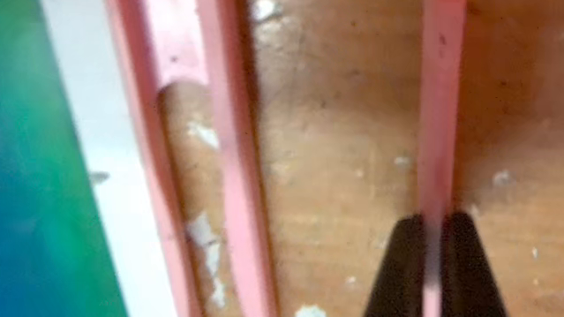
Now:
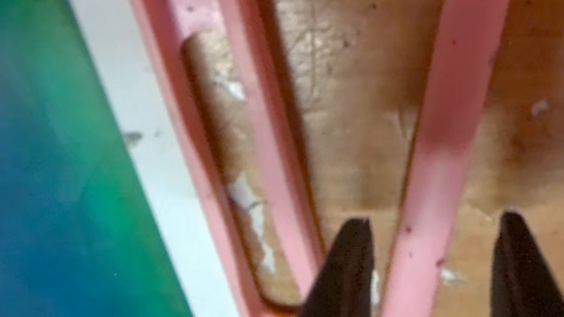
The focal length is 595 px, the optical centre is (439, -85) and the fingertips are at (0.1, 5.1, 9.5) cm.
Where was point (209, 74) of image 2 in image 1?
[182, 119]
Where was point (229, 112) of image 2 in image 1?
[198, 155]
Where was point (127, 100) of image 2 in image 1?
[98, 139]
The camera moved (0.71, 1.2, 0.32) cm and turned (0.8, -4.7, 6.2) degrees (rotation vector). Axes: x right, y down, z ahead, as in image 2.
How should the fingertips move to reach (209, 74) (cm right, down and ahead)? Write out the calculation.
Same point in image 1: (182, 119)
Lens distortion: small
With the camera's turn undone = (182, 119) rotated by (-0.8, 4.7, -6.2) degrees = (260, 145)
Shift in y = 145 − 74 = 71 px
Pixels from centre = 145 − (-85) = 230 px
Depth = (focal length × move down − pixels from centre × move ahead) / shift = (595 × 1.2 − 230 × 0.32) / 71 = (714 − 73.6) / 71 = 640.4 / 71 = 9.0 cm
Right of the camera = (x − centre x) × depth / focal length = (209 − 439) × 9.0 / 595 = -3.5 cm
Down from the camera = (y − centre y) × depth / focal length = (74 − (-85)) × 9.0 / 595 = 2.4 cm
Offset = (right, down, depth) − fingertips = (-3.5, 2.4, 9.0) − (0.1, 5.1, 9.5) = (-3.6, -2.7, -0.5) cm
Between the fingers? no
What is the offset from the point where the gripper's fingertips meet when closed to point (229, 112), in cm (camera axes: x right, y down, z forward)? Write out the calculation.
Same point in image 1: (198, 155)
Lens distortion: small
With the camera's turn undone = (198, 155) rotated by (-0.8, 4.7, -6.2) degrees = (279, 180)
Shift in y = 180 − 112 = 68 px
Pixels from centre = 180 − (-85) = 265 px
Depth = (focal length × move down − pixels from centre × move ahead) / shift = (595 × 1.2 − 265 × 0.32) / 68 = (714 − 84.8) / 68 = 629.2 / 68 = 9.3 cm
Right of the camera ≈ -3.3 cm
Down from the camera ≈ 2.9 cm
Offset = (right, down, depth) − fingertips = (-3.3, 2.9, 9.3) − (0.1, 5.1, 9.5) = (-3.4, -2.2, -0.2) cm
Between the fingers? no
